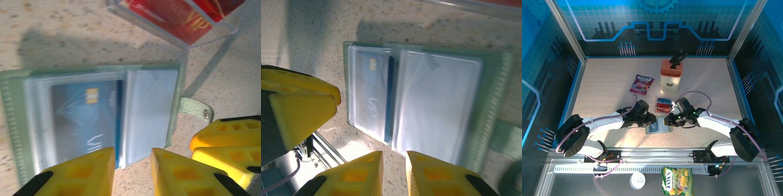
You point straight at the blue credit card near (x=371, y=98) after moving 2.3 centimetres left and 0.1 centimetres up.
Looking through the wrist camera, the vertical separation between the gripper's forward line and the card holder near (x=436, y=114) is 0.9 centimetres up.
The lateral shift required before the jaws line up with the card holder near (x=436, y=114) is 3.2 centimetres right.
